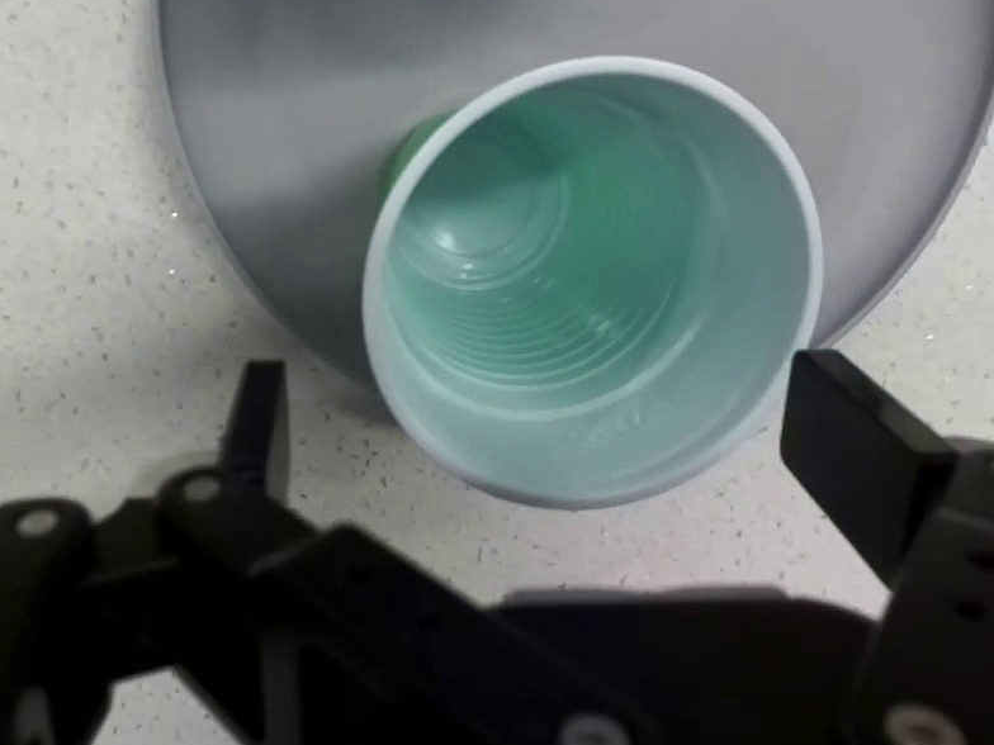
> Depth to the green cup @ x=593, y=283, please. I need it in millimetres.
roughly 266 millimetres
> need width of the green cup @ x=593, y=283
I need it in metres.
roughly 0.09 metres
